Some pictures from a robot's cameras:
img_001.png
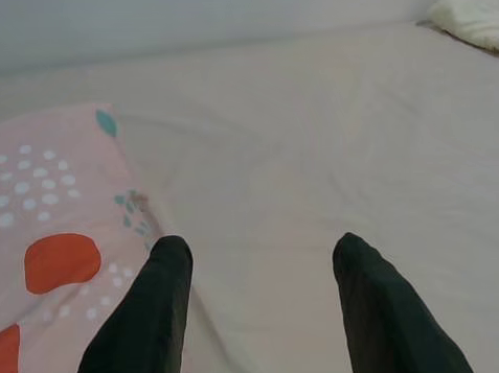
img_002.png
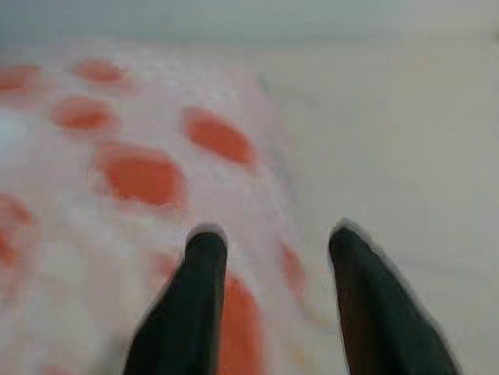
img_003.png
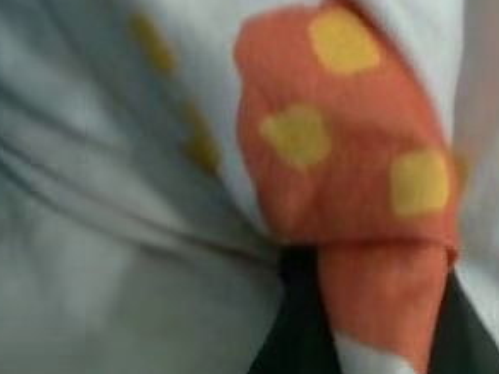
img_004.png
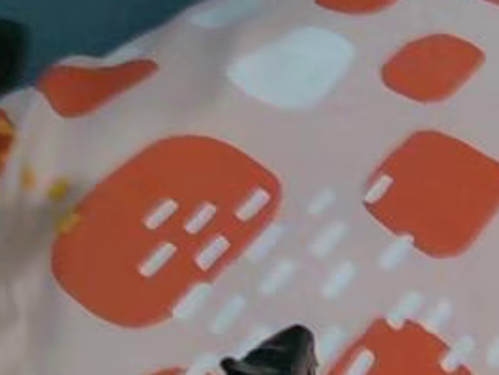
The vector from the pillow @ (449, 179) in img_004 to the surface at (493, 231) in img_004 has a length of 1.1 inches.
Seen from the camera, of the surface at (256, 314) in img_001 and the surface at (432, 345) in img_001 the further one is the surface at (256, 314) in img_001.
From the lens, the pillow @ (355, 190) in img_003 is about 2.9 inches away.
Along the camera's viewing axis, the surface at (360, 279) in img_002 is 3.3 inches out.
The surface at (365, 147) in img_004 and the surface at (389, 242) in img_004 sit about 1.9 inches from each other.
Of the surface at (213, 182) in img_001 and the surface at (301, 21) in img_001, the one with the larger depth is the surface at (301, 21) in img_001.
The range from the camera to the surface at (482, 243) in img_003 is 3.6 inches.
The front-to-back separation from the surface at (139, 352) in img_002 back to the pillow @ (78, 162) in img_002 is 5.5 inches.
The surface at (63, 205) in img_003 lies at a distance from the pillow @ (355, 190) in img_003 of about 1.6 inches.
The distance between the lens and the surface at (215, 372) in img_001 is 16.0 inches.
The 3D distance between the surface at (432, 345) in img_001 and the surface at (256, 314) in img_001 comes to 15.9 inches.
